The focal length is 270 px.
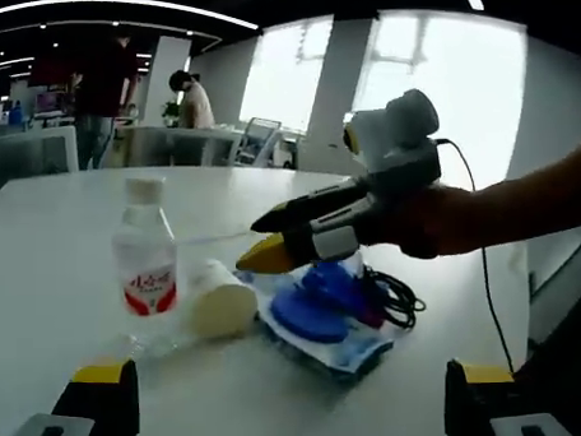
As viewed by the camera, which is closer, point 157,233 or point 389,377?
point 157,233

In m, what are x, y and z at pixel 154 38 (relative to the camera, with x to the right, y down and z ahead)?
(-2.871, -3.768, 4.214)

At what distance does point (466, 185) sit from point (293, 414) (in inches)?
98.76

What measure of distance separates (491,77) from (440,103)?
2.034 ft

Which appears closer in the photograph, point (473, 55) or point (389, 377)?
point (389, 377)

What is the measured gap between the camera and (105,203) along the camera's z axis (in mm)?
527

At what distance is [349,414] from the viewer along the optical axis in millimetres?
200

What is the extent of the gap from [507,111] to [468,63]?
620 mm

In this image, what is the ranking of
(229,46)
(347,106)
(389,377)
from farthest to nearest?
(229,46) > (347,106) > (389,377)

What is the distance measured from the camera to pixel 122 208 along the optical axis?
520mm

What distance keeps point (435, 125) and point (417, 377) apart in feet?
0.869

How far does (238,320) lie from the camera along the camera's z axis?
27.8 centimetres

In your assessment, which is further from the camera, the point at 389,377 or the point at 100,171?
the point at 100,171

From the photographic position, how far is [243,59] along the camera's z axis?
4322 mm

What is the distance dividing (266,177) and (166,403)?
0.776m

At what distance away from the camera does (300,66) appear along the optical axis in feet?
11.517

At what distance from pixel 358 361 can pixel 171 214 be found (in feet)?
1.489

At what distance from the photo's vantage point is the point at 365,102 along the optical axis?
9.360ft

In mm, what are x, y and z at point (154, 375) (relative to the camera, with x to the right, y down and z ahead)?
(-134, 148, 205)

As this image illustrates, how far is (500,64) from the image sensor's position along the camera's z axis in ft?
5.218

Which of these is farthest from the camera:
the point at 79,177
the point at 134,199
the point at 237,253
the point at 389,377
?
the point at 79,177

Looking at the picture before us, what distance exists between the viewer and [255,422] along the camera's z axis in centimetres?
18.3

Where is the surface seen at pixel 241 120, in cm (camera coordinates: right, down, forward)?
(-89.3, -175.5, 460.6)
